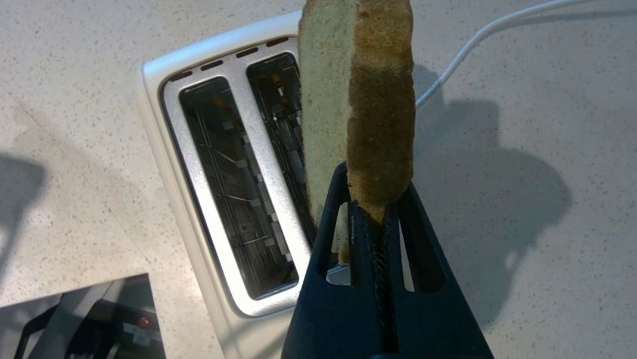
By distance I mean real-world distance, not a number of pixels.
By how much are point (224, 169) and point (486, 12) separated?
1.098 feet

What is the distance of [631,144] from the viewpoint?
0.393m

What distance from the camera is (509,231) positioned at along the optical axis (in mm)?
386

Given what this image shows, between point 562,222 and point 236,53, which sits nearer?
point 236,53

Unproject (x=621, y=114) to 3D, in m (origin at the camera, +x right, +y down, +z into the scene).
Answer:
(0.321, -0.069, 0.395)

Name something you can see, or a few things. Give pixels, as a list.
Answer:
- thin brown crust (358, 88)
- white power cord (508, 20)

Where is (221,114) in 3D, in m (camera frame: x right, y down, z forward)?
(-0.057, -0.038, 0.230)

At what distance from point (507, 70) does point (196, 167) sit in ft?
1.111

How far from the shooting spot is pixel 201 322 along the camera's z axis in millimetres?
376

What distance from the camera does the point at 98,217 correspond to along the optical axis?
1.264ft

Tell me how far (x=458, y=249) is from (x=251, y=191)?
9.77 inches

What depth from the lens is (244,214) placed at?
0.744 feet

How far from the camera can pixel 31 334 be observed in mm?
980

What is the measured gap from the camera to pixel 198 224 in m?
0.219

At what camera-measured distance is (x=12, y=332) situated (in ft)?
3.925

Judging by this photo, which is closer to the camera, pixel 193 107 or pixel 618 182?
pixel 193 107

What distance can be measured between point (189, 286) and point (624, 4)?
0.536 metres

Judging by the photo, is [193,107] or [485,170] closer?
[193,107]
